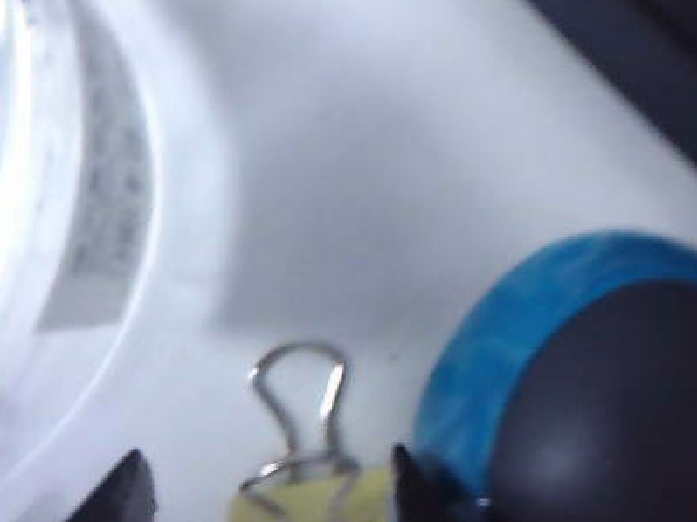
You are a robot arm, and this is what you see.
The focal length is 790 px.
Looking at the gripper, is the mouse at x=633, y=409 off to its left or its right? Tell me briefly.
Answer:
Right, no doubt.
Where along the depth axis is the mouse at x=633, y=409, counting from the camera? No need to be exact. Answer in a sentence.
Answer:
The depth is 9 cm.
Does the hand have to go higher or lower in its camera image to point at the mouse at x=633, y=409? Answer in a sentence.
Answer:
Go up to aim at the mouse at x=633, y=409.
